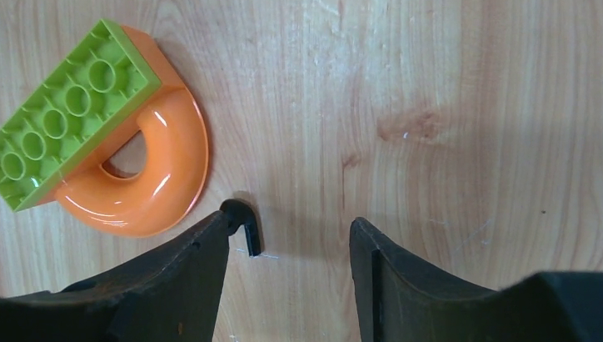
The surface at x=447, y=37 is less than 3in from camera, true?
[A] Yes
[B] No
[B]
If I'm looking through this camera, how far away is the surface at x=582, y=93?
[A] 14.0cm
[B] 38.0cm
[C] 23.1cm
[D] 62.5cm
[A]
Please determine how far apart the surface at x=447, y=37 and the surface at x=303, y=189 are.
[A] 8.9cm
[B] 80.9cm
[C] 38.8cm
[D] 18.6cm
[A]
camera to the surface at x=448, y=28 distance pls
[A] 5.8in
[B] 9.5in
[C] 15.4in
[A]
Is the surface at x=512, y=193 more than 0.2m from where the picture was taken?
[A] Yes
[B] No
[B]
